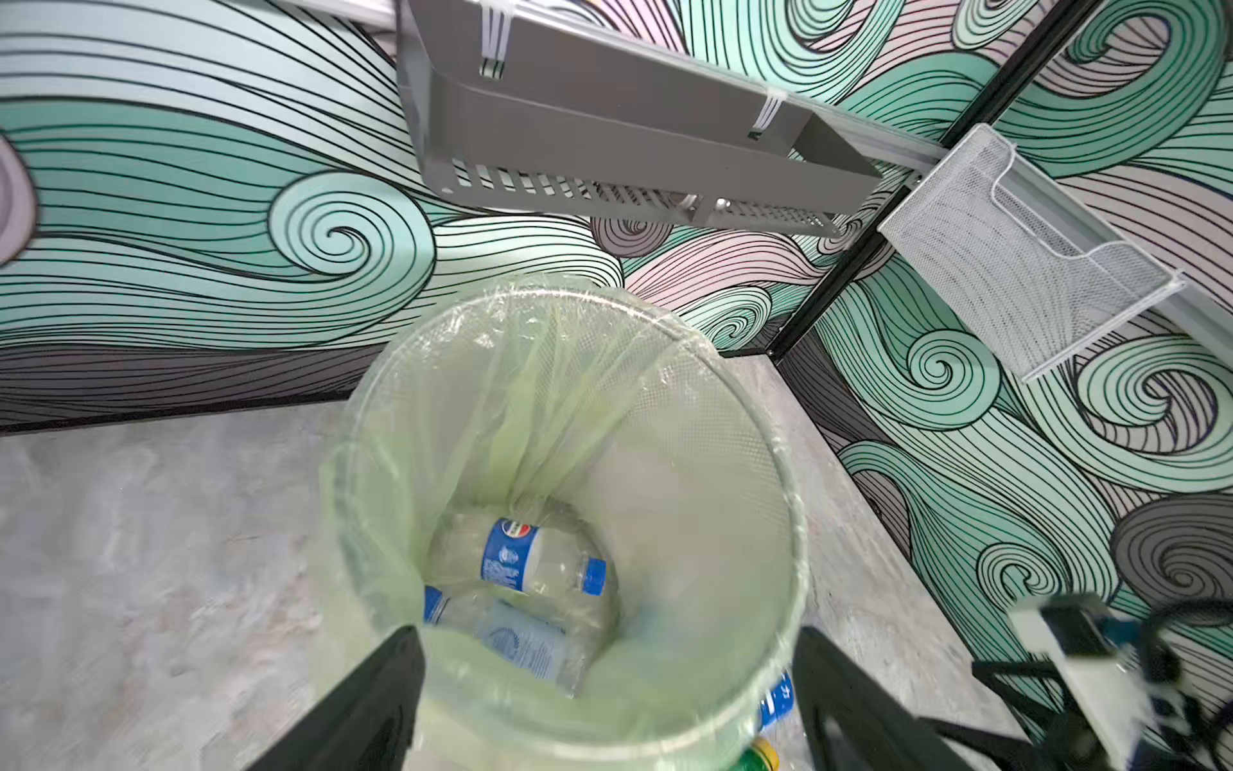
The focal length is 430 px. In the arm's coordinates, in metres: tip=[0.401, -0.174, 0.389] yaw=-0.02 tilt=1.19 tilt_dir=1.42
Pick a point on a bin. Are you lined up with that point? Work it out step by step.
Bin: at (768, 468)
Where the gripper would land, going straight down: (529, 707)
Offset right in the image ~ 0.149 m
Offset up in the image ~ 0.130 m
Image right, in the arm's axes = (cos(yaw), sin(yaw)) = (cos(-0.02), sin(-0.02)) = (1.000, -0.020)
Image up, in the arm's axes = (-sin(yaw), cos(yaw)) = (0.020, 1.000)
Move = offset right * image right + offset up * image up = 0.149 * (1.000, -0.020) + 0.130 * (0.020, 1.000) = (0.152, 0.127) m
Goal = tip + move = (0.401, -0.174) + (0.152, 0.127) = (0.553, -0.047) m
Distance to move = sqrt(0.152**2 + 0.127**2) = 0.198 m
Lined up (within 0.02 m)? 0.198 >= 0.02, so no
